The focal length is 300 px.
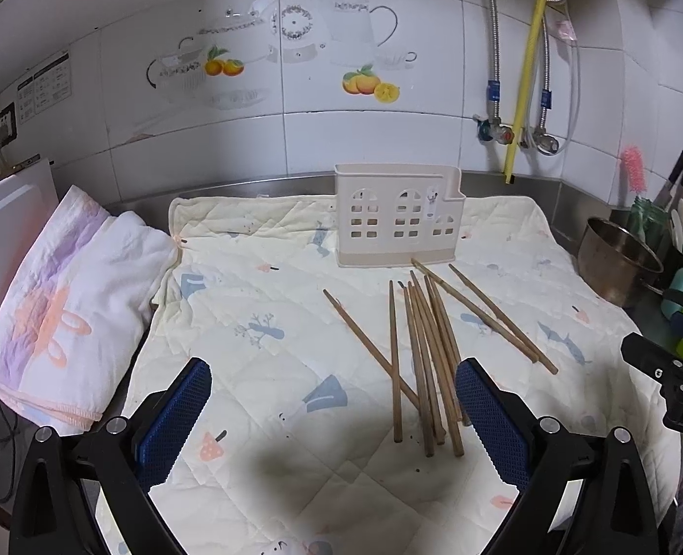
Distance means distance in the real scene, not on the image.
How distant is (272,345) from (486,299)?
28.0 cm

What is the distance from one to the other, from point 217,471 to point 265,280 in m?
0.274

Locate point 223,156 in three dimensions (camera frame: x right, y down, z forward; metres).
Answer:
(-0.200, -0.208, 0.460)

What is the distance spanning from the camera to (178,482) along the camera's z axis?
17.9 centimetres

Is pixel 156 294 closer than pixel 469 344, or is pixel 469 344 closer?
pixel 469 344

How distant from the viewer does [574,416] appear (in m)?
0.214

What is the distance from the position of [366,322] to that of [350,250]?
0.422ft

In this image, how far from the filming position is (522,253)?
0.494 meters

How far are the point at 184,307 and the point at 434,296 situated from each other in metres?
0.332

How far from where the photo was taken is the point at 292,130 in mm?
460

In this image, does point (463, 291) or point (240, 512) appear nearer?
point (240, 512)

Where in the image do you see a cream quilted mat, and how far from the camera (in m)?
(252,381), 0.278 m

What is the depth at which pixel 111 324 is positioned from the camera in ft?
0.900

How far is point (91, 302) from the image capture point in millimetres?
270

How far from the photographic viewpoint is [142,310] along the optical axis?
1.084 ft

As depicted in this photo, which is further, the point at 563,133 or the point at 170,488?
the point at 563,133

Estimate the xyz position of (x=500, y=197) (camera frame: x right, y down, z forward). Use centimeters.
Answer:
(33.4, -16.6, 55.8)

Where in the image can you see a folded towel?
(66,311)

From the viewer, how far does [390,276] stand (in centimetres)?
43.0
